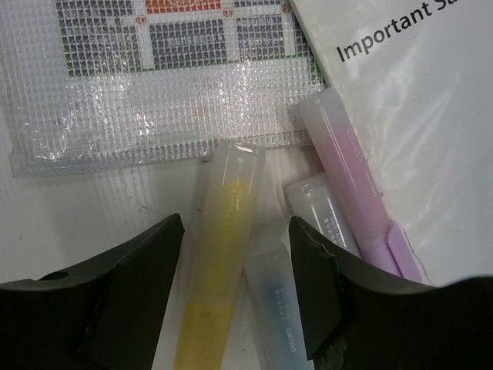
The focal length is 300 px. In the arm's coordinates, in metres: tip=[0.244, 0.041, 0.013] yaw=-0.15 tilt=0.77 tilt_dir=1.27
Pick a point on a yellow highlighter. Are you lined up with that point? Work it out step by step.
Yellow highlighter: at (219, 254)
Going straight down, the gripper lands at: (233, 223)
Error right in the image ≈ -0.007 m
Error up in the image ≈ -0.011 m
Image right, in the arm's axes = (cos(yaw), sin(yaw)) = (cos(-0.15), sin(-0.15)) = (0.989, -0.149)
Image up, in the arm's axes = (-sin(yaw), cos(yaw)) = (0.149, 0.989)
Move = error right × image right + error up × image up = -0.007 × (0.989, -0.149) + (-0.011) × (0.149, 0.989) = (-0.009, -0.010) m
Goal = tip + move = (0.244, 0.041) + (-0.009, -0.010) = (0.235, 0.031) m
Distance to move = √((-0.009)² + (-0.010)²) = 0.013 m
Lined up (within 0.02 m)? 0.013 < 0.02, so yes
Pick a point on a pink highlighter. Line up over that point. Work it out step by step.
Pink highlighter: at (354, 200)
Going straight down, the gripper lands at: (233, 223)
Error right in the image ≈ 0.058 m
Error up in the image ≈ 0.012 m
Image right, in the arm's axes = (cos(yaw), sin(yaw)) = (cos(-0.15), sin(-0.15)) = (0.989, -0.149)
Image up, in the arm's axes = (-sin(yaw), cos(yaw)) = (0.149, 0.989)
Move = error right × image right + error up × image up = 0.058 × (0.989, -0.149) + 0.012 × (0.149, 0.989) = (0.059, 0.003) m
Goal = tip + move = (0.244, 0.041) + (0.059, 0.003) = (0.303, 0.044) m
Distance to move = √(0.059² + 0.003²) = 0.059 m
Already lined up (within 0.02 m)? 0.059 ≥ 0.02, so no
